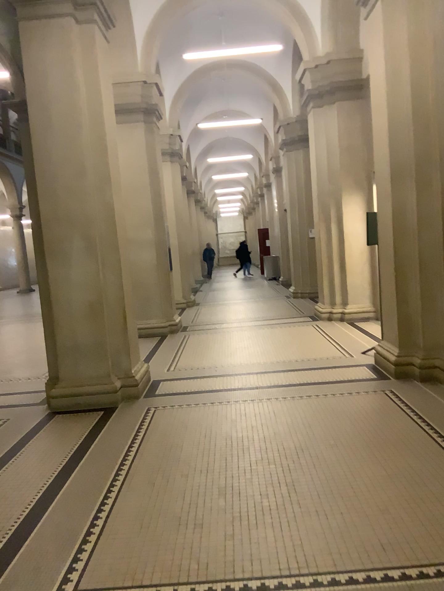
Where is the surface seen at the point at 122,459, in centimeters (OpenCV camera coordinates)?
(-74, 128, 368)

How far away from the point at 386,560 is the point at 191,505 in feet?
3.73

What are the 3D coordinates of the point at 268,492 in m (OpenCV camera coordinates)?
(0.29, 1.25, 3.02)

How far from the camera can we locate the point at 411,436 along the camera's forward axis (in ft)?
12.0

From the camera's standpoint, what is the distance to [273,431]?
3973mm

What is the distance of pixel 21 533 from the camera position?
109 inches

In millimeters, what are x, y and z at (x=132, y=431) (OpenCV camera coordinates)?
(-772, 1237, 4234)

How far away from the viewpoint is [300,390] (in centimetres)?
496

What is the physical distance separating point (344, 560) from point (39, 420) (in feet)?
10.8

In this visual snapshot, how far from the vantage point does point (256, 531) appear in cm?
262

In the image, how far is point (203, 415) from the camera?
4.49 m

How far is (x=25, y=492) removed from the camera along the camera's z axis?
10.8ft

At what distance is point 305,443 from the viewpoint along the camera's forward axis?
3.69 meters

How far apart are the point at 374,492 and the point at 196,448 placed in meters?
1.40

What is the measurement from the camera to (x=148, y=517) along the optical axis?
2.84m
